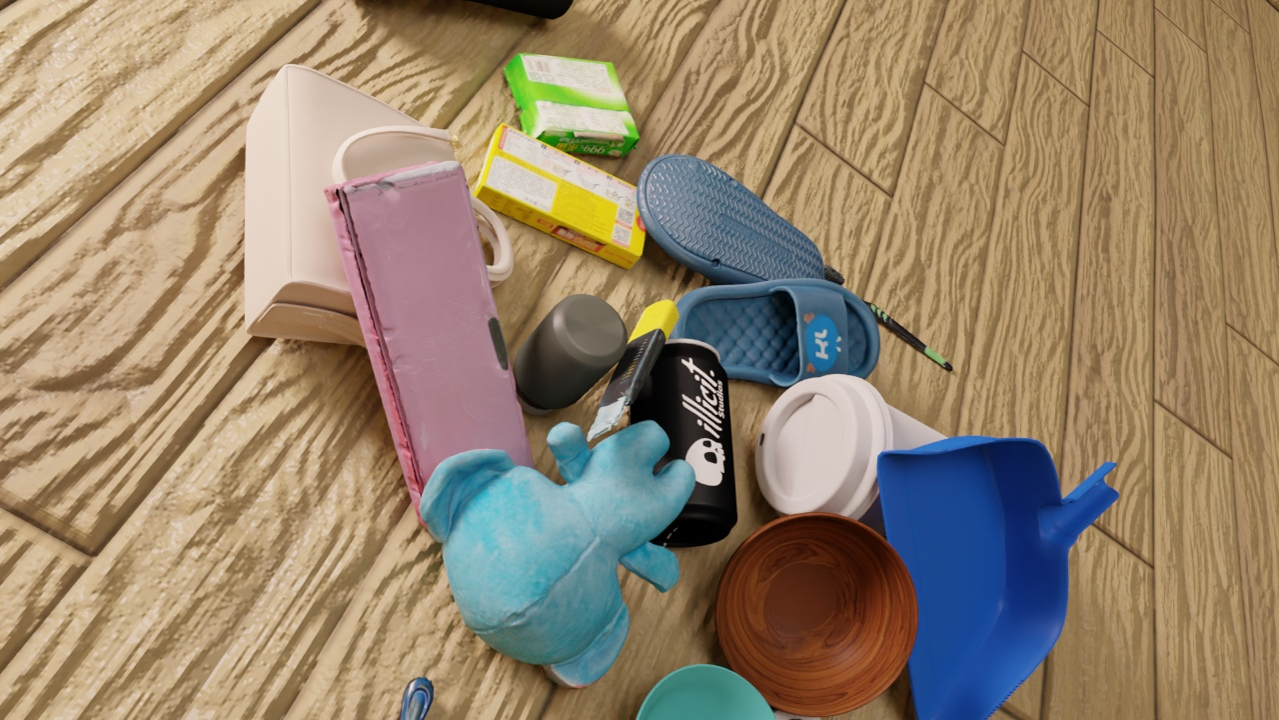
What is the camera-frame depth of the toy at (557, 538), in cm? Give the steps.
Edge pixels: (420, 500), (689, 498)
Real size across the line of sight ≈ 18.1 cm
Size in the image = √((689 - 420)² + (500 - 498)²) = 269 px
Focal length ≈ 920 px
Depth = focal length × real size / size in the image = 920 × 18.1 / 269 = 61.9 cm
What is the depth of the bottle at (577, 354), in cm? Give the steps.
Edge pixels: (521, 406), (616, 311)
Real size across the line of sight ≈ 9.8 cm
Size in the image = √((616 - 521)² + (406 - 311)²) = 134 px
Depth = focal length × real size / size in the image = 920 × 9.8 / 134 = 67.3 cm
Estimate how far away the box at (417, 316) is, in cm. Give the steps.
Edge pixels: (334, 186), (417, 511)
Real size across the line of sight ≈ 21.9 cm
Size in the image = √((417 - 334)² + (511 - 186)²) = 335 px
Depth = focal length × real size / size in the image = 920 × 21.9 / 335 = 60.1 cm
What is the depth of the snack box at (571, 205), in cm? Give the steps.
Edge pixels: (485, 159), (646, 236)
Real size across the line of sight ≈ 15.5 cm
Size in the image = √((646 - 485)² + (236 - 159)²) = 178 px
Depth = focal length × real size / size in the image = 920 × 15.5 / 178 = 80.1 cm
